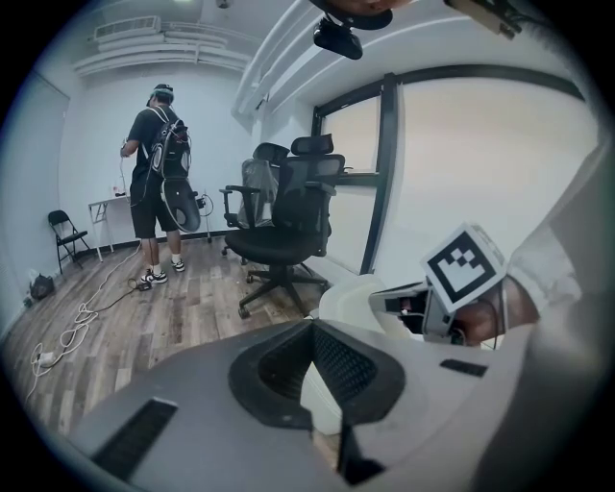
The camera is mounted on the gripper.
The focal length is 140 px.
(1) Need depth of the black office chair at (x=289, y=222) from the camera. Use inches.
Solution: I'd estimate 42.9in.
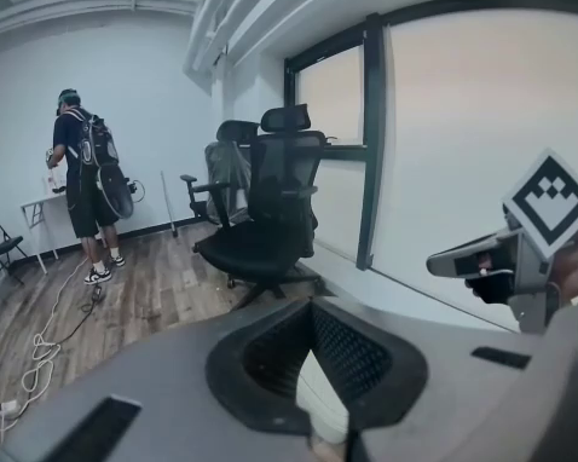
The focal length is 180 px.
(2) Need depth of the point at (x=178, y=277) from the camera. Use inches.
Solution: I'd estimate 55.3in.
